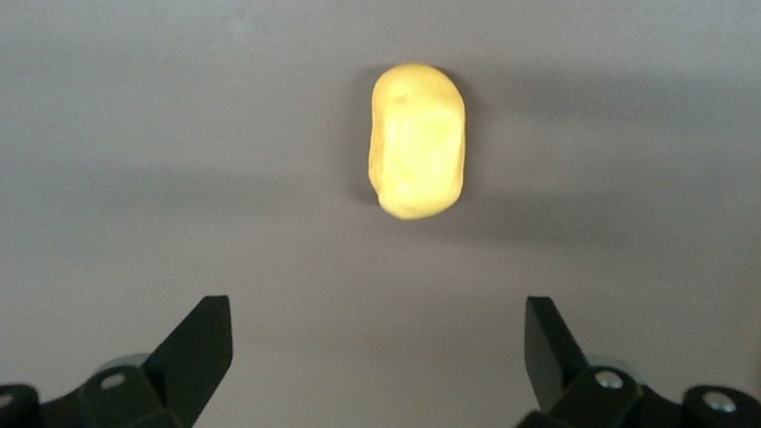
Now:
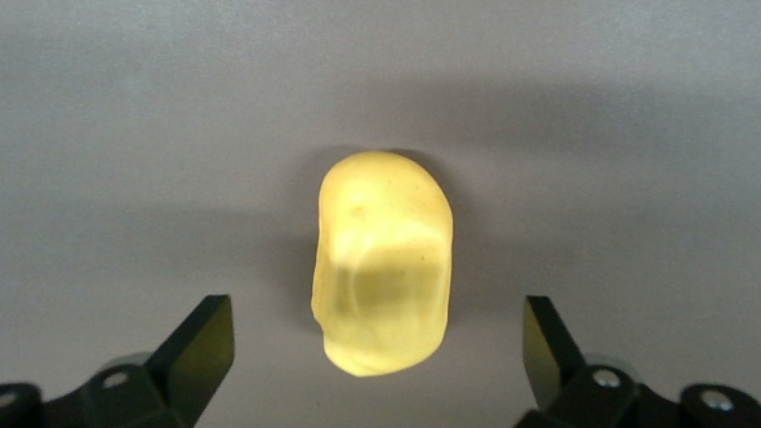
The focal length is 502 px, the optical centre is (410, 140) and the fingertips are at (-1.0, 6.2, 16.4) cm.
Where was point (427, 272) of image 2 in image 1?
[448, 142]
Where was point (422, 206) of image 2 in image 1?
[443, 96]
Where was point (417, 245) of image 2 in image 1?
[440, 122]
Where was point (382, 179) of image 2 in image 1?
[416, 78]
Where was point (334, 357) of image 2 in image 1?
[385, 202]
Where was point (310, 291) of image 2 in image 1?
[366, 165]
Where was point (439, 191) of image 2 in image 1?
[455, 88]
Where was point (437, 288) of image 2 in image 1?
[455, 155]
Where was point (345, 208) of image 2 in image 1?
[391, 98]
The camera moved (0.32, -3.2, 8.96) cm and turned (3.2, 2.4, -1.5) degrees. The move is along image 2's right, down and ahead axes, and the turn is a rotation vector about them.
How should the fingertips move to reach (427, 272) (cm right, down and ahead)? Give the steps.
Same point in image 1: (448, 142)
Lens distortion: small
Without the rotation = (448, 142) rotated by (-3.2, -2.4, 1.5) degrees = (427, 171)
Disparity in y = 171 − 272 = -101 px
Pixels from centre = 171 − 140 = 31 px
Depth = (focal length × move down − pixels from centre × move ahead) ÷ disparity = (502 × (-3.2) − 31 × 8.96) ÷ (-101) = (-1606.4 − 277.76) ÷ (-101) = -1884.16 ÷ (-101) = 18.7 cm
Right of the camera = (x − centre x) × depth ÷ focal length = (427 − 410) × 18.7 ÷ 502 = 0.6 cm
Down from the camera = (y − centre y) × depth ÷ focal length = (272 − 140) × 18.7 ÷ 502 = 4.9 cm
From the fingertips = (right, down, depth) − fingertips = (0.6, 4.9, 18.7) − (-1.0, 6.2, 16.4) = (1.6, -1.3, 2.3) cm
Between the fingers? no
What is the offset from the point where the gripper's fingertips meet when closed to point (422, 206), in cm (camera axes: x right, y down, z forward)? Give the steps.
Same point in image 1: (443, 96)
Lens distortion: small
Without the rotation = (443, 96) rotated by (-3.2, -2.4, 1.5) degrees = (423, 125)
Disparity in y = 125 − 206 = -81 px
Pixels from centre = 125 − 140 = -15 px
Depth = (focal length × move down − pixels from centre × move ahead) ÷ disparity = (502 × (-3.2) − (-15) × 8.96) ÷ (-81) = (-1606.4 − (-134.4)) ÷ (-81) = -1472 ÷ (-81) = 18.2 cm
Right of the camera = (x − centre x) × depth ÷ focal length = (422 − 410) × 18.2 ÷ 502 = 0.4 cm
Down from the camera = (y − centre y) × depth ÷ focal length = (206 − 140) × 18.2 ÷ 502 = 2.4 cm
From the fingertips = (right, down, depth) − fingertips = (0.4, 2.4, 18.2) − (-1.0, 6.2, 16.4) = (1.4, -3.8, 1.8) cm
Between the fingers? no
